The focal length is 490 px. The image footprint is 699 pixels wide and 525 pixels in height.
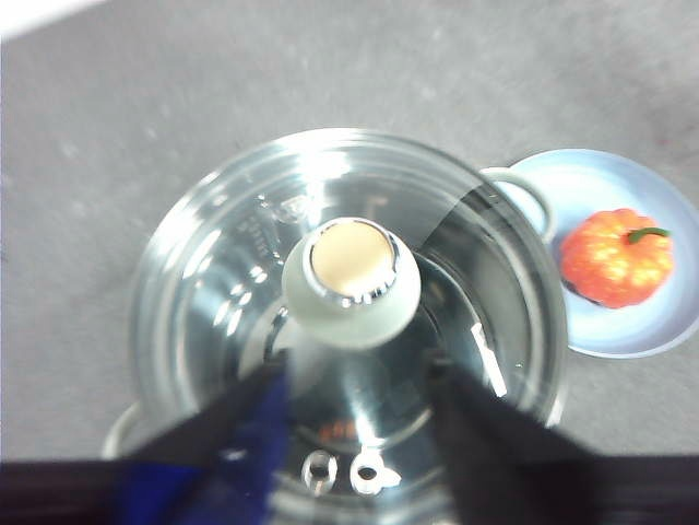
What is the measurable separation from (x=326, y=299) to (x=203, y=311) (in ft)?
0.372

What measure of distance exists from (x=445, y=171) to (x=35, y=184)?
41.3 cm

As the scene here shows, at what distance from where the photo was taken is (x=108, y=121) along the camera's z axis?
523mm

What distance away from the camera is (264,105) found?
52.7 centimetres

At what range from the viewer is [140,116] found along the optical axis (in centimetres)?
52.4

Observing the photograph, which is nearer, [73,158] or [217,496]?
[217,496]

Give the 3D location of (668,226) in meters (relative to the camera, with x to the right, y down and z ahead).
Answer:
(0.281, -0.033, 0.450)

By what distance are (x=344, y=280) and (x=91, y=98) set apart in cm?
45.9

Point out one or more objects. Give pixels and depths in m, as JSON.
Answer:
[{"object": "lid", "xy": [218, 284], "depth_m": 0.317}, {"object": "knob", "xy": [350, 279], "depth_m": 0.226}]

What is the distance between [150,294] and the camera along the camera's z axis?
11.05 inches

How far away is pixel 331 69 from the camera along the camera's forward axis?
548 millimetres

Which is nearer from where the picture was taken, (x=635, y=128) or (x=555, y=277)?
(x=555, y=277)

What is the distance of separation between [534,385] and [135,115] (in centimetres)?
47.2

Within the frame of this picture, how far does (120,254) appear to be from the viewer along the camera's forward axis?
0.456 metres

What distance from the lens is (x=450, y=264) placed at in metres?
0.323

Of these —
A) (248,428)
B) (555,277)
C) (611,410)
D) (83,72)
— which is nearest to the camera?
(248,428)

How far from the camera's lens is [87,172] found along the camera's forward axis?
1.629 ft

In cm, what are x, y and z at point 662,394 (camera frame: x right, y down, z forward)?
(24.1, 10.4, 39.4)
